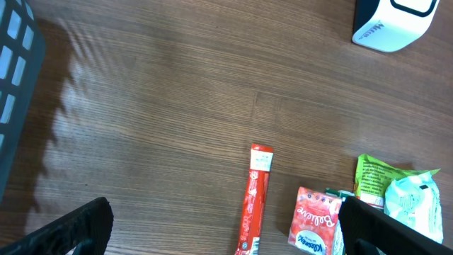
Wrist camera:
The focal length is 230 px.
Farther from the gripper's fingertips: the red snack packet at (x=262, y=152) or the pale white-and-blue plastic snack packet at (x=413, y=201)?
A: the pale white-and-blue plastic snack packet B: the red snack packet
A
quick one: does the green packet at (x=376, y=173) move right or left to get to the red snack packet at (x=262, y=152)?
A: left B: right
A
